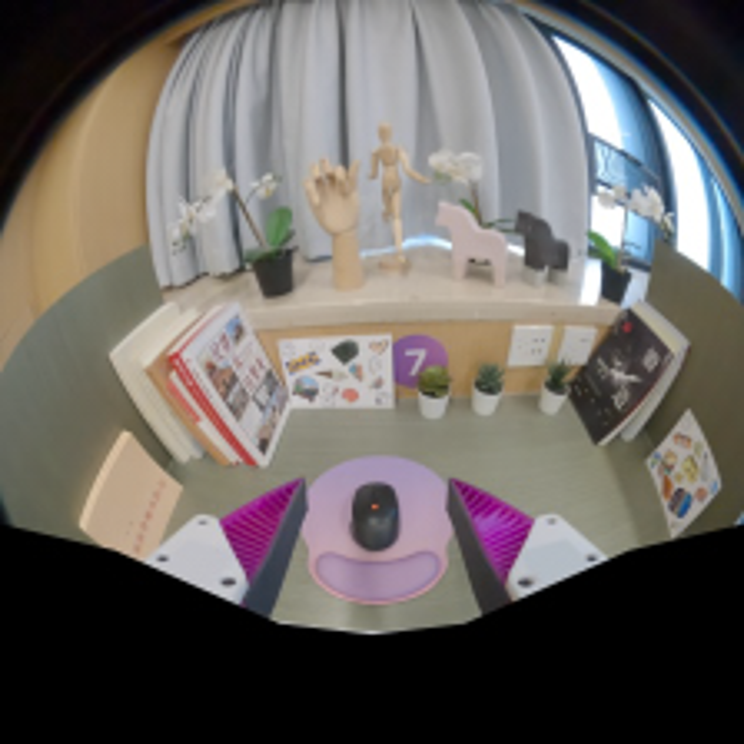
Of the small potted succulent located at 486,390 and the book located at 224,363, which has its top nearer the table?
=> the small potted succulent
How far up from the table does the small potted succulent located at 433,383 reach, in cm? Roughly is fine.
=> 9 cm
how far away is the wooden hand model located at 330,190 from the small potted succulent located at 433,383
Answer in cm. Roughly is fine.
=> 39 cm
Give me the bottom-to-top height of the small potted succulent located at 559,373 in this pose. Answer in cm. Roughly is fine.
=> 10 cm
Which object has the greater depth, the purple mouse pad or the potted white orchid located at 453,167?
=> the potted white orchid
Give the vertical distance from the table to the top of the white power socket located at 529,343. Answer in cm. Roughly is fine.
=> 16 cm
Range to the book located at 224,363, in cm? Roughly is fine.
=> 42 cm
